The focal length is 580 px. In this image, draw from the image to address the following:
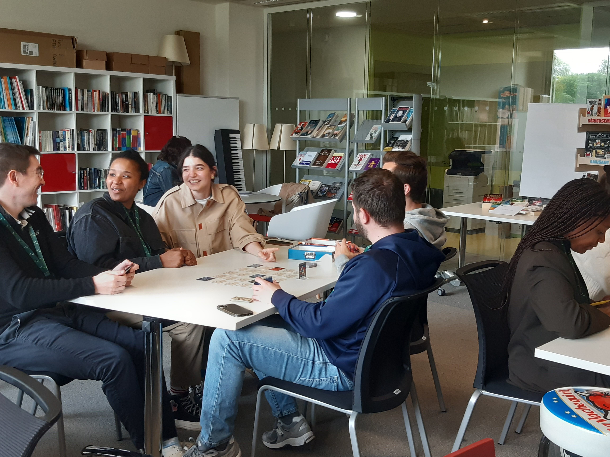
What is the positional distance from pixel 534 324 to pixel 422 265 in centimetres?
45

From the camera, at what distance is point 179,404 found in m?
2.82

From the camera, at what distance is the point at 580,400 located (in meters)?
1.61

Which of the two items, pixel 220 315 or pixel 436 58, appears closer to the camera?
pixel 220 315

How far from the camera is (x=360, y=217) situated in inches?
87.0

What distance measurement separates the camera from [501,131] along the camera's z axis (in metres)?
6.04

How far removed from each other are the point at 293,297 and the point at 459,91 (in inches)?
188

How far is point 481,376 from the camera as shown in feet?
7.18

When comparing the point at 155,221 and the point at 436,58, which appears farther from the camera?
the point at 436,58

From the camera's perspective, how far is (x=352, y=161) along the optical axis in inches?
280

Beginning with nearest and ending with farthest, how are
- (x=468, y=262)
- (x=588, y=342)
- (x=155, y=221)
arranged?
(x=588, y=342) → (x=155, y=221) → (x=468, y=262)

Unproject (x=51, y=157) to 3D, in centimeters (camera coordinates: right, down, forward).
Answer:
(-260, -73, 600)

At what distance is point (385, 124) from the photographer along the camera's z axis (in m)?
6.29

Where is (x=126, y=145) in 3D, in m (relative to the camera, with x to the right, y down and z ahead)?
(-2.03, -0.95, 6.64)

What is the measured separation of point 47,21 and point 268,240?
14.3ft

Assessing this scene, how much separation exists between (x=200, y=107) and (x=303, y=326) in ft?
18.7

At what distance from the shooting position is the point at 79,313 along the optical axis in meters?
2.59

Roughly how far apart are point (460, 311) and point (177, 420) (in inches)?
109

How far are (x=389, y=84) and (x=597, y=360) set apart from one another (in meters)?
5.61

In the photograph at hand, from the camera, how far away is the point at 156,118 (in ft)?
22.4

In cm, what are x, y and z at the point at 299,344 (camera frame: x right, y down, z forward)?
(-2, 44, 220)

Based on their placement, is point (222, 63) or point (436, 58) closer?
point (436, 58)

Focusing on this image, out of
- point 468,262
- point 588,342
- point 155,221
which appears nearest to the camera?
point 588,342
